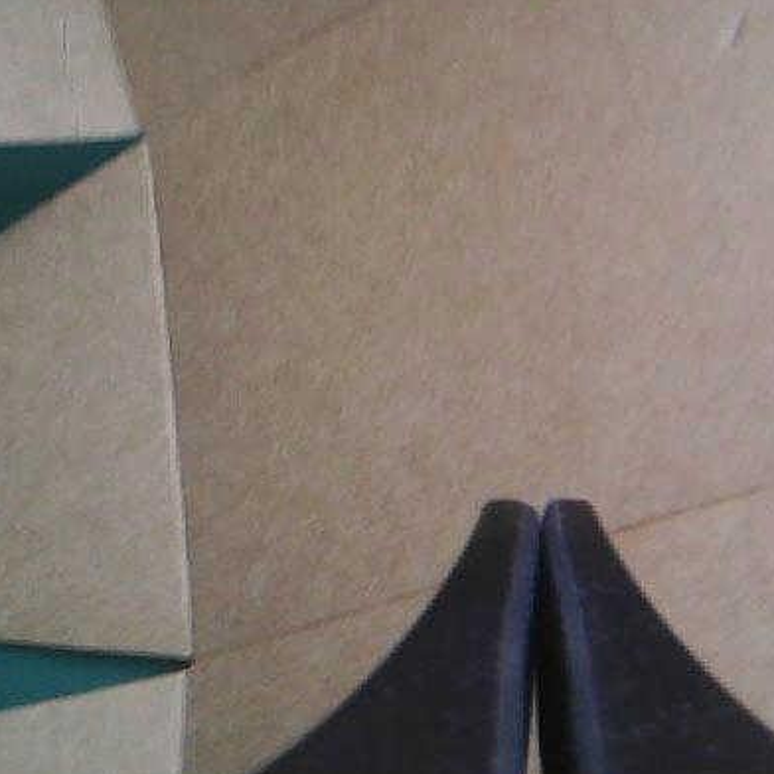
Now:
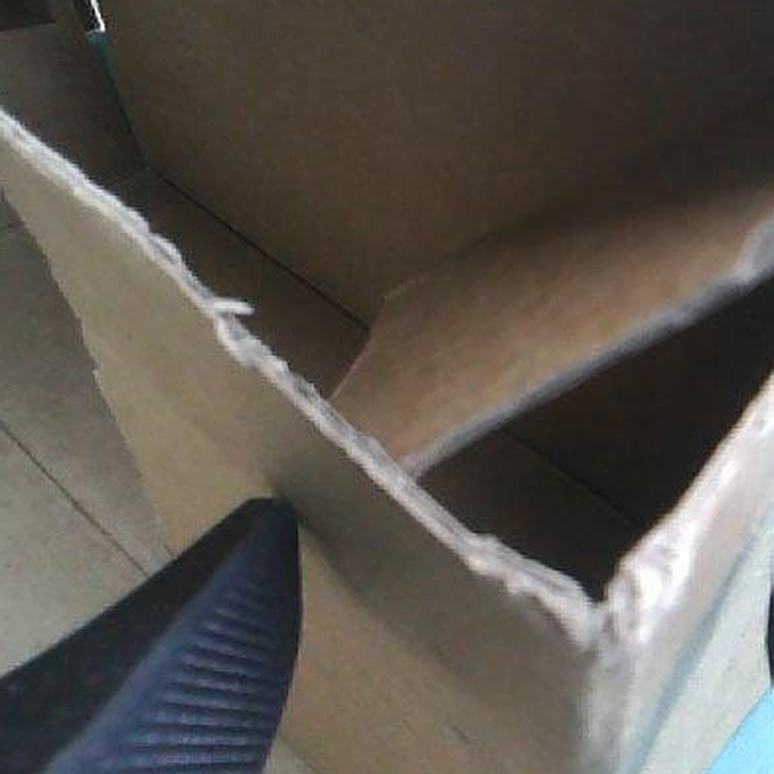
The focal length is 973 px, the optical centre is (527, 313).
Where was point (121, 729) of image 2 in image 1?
on the gripper
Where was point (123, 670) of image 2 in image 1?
on the gripper
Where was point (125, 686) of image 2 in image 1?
on the gripper
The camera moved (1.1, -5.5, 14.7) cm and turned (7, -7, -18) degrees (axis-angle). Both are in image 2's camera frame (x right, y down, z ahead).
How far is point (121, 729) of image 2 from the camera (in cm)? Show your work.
Same point in image 1: it moves with the camera, so can't triangulate
Depth ≈ 7.2 cm
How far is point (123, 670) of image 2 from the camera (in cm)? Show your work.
Same point in image 1: it moves with the camera, so can't triangulate
Depth ≈ 8.0 cm
